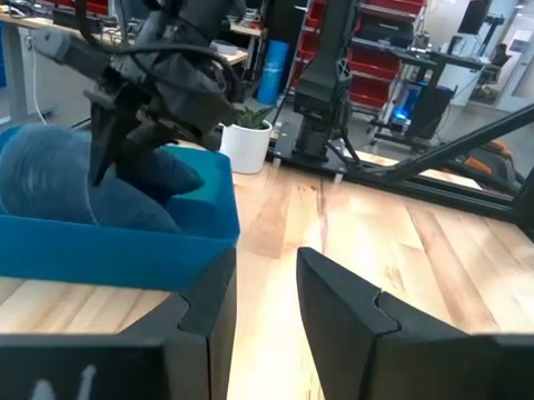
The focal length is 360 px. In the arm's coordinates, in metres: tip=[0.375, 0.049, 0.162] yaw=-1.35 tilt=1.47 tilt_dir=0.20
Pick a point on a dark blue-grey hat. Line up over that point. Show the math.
Dark blue-grey hat: at (67, 182)
Where the gripper would land: below the image
Gap right in the image ≈ -0.139 m
Gap up in the image ≈ 0.187 m
Image right, in the arm's axes = (cos(yaw), sin(yaw)) = (cos(-1.35), sin(-1.35)) = (0.219, -0.976)
Image up, in the arm's axes = (-sin(yaw), cos(yaw)) = (0.976, 0.219)
Move = gap right · image right + gap up · image up = -0.139 · (0.219, -0.976) + 0.187 · (0.976, 0.219) = (0.152, 0.177) m
Goal = tip + move = (0.375, 0.049) + (0.152, 0.177) = (0.527, 0.226) m
Length of the move = √(0.152² + 0.177²) = 0.233 m
Lined up to begin with (within 0.02 m)? 0.233 ≥ 0.02, so no
